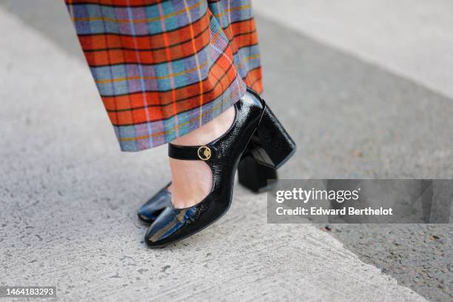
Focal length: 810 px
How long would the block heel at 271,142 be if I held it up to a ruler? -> 8.3 centimetres.
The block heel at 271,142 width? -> 5.6 centimetres.
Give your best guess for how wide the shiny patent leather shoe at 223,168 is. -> 8.9 centimetres.
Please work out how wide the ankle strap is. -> 1.7 centimetres.
